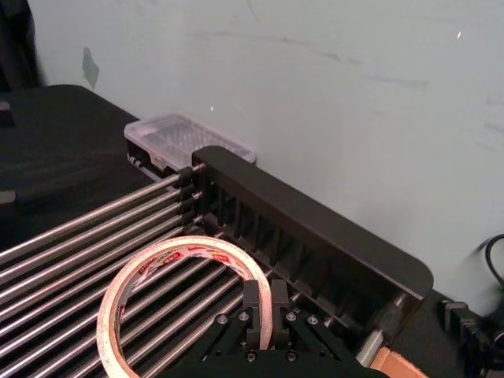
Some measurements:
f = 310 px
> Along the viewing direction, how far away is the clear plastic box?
38.4 centimeters.
